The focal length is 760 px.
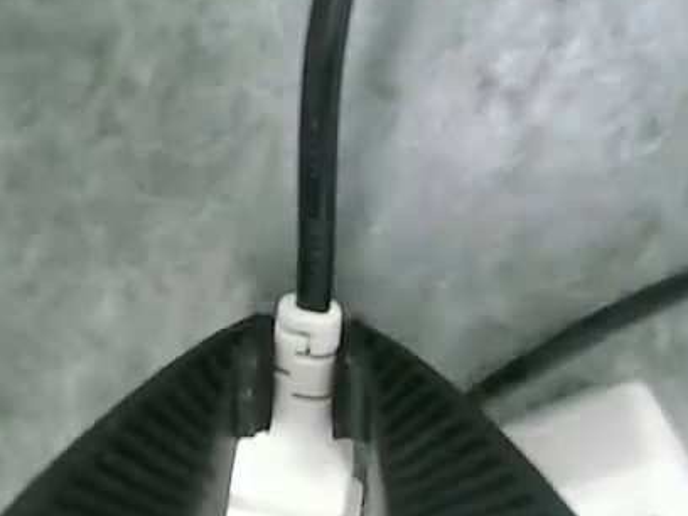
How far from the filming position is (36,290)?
129mm

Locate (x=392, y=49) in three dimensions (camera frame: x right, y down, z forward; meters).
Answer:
(0.007, -0.030, 0.107)

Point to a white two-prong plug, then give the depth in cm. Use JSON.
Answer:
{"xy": [294, 466], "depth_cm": 13.0}

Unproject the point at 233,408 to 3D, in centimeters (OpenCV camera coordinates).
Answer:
(-1.6, 2.2, 11.2)

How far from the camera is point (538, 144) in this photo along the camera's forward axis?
0.12m

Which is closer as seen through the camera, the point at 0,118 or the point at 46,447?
the point at 0,118

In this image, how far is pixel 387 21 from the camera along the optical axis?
105 mm

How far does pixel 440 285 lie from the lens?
12.8 cm

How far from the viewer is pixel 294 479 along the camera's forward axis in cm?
13.1

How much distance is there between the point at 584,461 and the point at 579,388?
16 mm

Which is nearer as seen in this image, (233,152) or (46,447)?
(233,152)

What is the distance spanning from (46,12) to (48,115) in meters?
0.01

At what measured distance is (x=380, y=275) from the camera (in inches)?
4.99

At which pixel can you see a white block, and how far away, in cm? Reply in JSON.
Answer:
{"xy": [638, 494], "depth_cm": 12.1}

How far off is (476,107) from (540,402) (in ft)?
0.19

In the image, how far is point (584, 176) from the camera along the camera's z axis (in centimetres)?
11.7

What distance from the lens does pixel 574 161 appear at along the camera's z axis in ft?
0.38

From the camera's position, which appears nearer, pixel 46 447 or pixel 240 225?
pixel 240 225

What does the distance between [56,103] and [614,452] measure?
10.1 centimetres
